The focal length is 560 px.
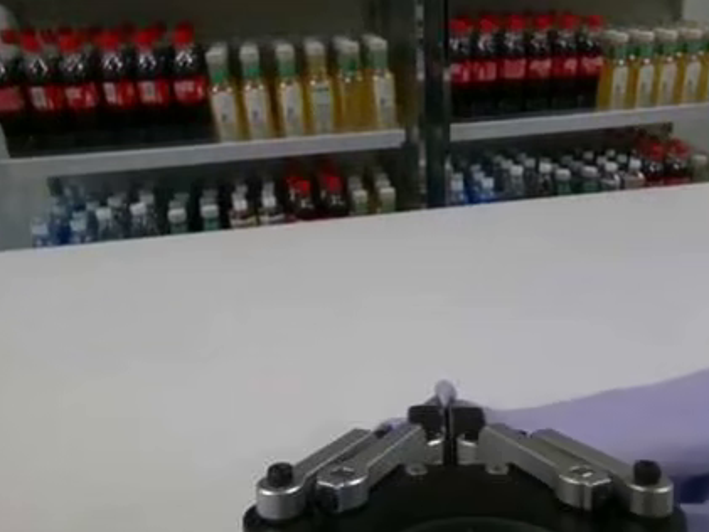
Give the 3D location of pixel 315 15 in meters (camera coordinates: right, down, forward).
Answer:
(-0.096, -0.645, 1.455)

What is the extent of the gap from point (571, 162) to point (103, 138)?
1207mm

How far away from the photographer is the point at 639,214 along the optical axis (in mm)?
539

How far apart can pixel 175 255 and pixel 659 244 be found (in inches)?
17.20

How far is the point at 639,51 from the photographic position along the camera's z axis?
1356mm

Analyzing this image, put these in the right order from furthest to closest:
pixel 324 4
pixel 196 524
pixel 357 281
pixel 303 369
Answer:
pixel 324 4, pixel 357 281, pixel 303 369, pixel 196 524

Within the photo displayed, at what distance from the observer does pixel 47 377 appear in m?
0.35

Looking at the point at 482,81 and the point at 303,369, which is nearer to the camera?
the point at 303,369

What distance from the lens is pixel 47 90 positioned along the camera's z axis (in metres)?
1.15

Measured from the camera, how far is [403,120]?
1.30 m

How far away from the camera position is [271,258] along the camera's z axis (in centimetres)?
49.2

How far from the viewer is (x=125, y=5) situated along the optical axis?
1370 mm

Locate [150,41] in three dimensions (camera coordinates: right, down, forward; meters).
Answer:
(-0.409, -0.455, 1.176)

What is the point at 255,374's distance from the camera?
336mm

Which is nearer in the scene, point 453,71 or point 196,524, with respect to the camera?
point 196,524

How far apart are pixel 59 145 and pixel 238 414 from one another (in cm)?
109.7

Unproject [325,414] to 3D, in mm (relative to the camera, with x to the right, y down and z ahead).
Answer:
(-15, 80, 299)

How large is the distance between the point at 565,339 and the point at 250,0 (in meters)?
1.33

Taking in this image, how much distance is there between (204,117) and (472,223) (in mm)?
876

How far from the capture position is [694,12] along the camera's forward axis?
63.40 inches

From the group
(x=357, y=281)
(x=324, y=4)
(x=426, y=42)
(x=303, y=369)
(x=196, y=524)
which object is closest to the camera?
(x=196, y=524)

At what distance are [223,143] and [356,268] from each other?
856mm
